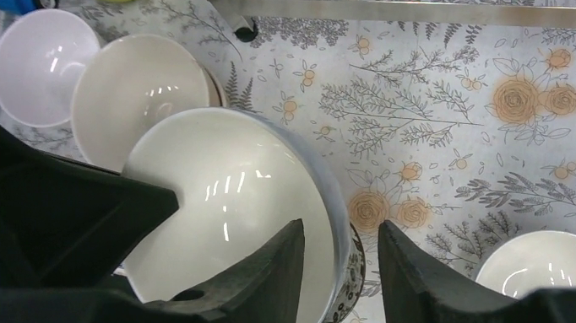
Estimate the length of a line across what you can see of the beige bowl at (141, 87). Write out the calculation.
Physical size ≈ 11.3 cm
Edges: (72, 133), (194, 58)
Size in the image = √((194 − 72)² + (133 − 58)²) = 143 px
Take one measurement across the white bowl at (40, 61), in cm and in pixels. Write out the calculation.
Physical size ≈ 11.0 cm
Edges: (16, 120), (63, 11)
Size in the image = √((63 − 16)² + (120 − 11)²) = 119 px
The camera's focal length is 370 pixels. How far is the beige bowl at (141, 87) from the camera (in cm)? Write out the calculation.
Distance from the camera = focal length × physical size / size in the image = 370 × 11.3 / 143 = 29.2 cm
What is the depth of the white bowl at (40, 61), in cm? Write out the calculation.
Distance from the camera = focal length × physical size / size in the image = 370 × 11.0 / 119 = 34.2 cm
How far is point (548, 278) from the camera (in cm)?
32.5
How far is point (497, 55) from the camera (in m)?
0.341
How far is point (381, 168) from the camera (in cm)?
34.6
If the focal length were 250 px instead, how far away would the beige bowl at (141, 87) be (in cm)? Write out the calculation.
Distance from the camera = focal length × physical size / size in the image = 250 × 11.3 / 143 = 19.8 cm
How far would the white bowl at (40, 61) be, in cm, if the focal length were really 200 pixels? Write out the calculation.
Distance from the camera = focal length × physical size / size in the image = 200 × 11.0 / 119 = 18.5 cm
